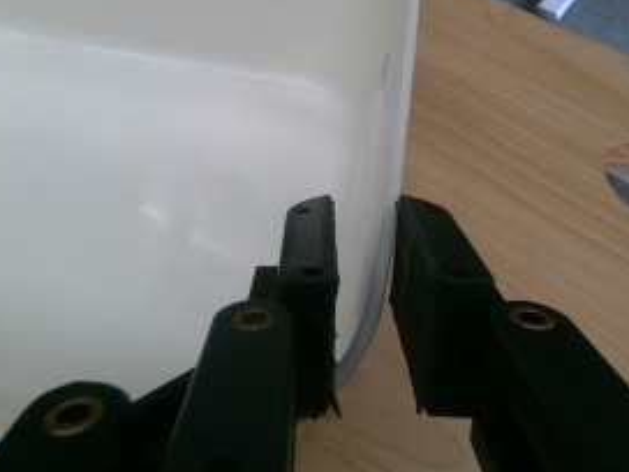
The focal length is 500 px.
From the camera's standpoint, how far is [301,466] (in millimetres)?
163

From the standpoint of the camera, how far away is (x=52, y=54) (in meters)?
0.24

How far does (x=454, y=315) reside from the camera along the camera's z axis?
0.247 feet

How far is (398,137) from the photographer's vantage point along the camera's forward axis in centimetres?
11.1

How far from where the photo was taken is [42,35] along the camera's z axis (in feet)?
0.81

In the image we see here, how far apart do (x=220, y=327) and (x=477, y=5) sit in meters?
0.30

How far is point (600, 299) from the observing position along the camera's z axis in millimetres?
202

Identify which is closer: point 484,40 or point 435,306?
point 435,306

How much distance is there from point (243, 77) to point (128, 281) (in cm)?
11.3

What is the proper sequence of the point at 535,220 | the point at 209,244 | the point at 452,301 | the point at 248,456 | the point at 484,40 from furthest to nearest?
the point at 484,40, the point at 535,220, the point at 209,244, the point at 452,301, the point at 248,456

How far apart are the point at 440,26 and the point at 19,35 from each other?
22.6 centimetres

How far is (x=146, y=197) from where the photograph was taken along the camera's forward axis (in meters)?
0.21

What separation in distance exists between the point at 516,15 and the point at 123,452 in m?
0.32

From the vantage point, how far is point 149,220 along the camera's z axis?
202 millimetres

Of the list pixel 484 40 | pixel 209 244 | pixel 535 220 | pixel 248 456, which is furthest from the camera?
pixel 484 40

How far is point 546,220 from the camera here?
8.70 inches

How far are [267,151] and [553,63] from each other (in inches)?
6.90

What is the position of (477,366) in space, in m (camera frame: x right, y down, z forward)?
(0.025, 0.020, 0.077)

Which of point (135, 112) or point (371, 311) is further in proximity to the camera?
point (135, 112)

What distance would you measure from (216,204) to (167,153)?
3.5 cm

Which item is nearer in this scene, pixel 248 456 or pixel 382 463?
pixel 248 456

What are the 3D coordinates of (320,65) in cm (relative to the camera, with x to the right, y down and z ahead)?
(0.3, -7.8, 22.8)

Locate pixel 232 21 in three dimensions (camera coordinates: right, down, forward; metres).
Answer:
(-0.037, -0.097, 0.223)
